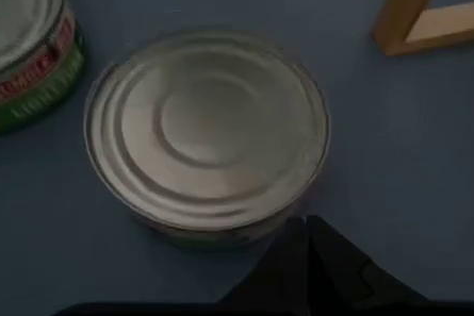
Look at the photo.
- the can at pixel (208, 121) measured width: 0.077 metres.
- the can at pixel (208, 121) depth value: 0.116 metres.
